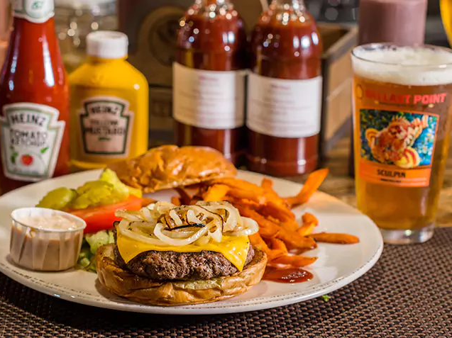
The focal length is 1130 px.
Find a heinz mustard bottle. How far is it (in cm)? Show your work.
Location: (108, 105)
Edge pixels: (103, 166), (109, 31)
Size in pixels = sqrt((109 - 103)^2 + (166 - 31)^2) = 135 px
Real size ≈ 13.1 cm
Depth = focal length * real size / size in pixels = 1130 * 13.1 / 135 = 109.7 cm
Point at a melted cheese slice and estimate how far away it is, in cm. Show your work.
Location: (225, 248)
Edge pixels: (117, 246), (247, 249)
Size in pixels = sqrt((247 - 117)^2 + (249 - 246)^2) = 130 px
Real size ≈ 9.1 cm
Depth = focal length * real size / size in pixels = 1130 * 9.1 / 130 = 79.1 cm
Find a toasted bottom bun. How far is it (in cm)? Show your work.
Location: (174, 288)
Edge pixels: (99, 280), (257, 283)
Size in pixels = sqrt((257 - 99)^2 + (283 - 280)^2) = 158 px
Real size ≈ 10.9 cm
Depth = focal length * real size / size in pixels = 1130 * 10.9 / 158 = 78.0 cm
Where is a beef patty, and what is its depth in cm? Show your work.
Location: (181, 265)
Edge pixels: (117, 263), (246, 265)
Size in pixels = sqrt((246 - 117)^2 + (265 - 263)^2) = 129 px
Real size ≈ 8.8 cm
Depth = focal length * real size / size in pixels = 1130 * 8.8 / 129 = 77.1 cm
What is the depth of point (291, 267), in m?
0.872
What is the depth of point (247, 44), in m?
1.117
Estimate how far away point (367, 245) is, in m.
0.900
